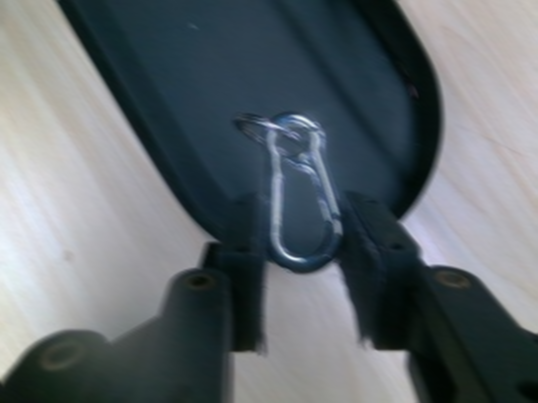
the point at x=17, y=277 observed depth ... 222 mm
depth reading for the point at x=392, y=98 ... 219 mm
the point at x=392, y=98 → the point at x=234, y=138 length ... 98 mm
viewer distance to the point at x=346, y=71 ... 221 mm
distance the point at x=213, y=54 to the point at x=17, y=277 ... 181 mm
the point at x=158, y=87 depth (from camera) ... 223 mm
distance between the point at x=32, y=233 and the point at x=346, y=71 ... 216 mm
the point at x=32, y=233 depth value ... 223 mm
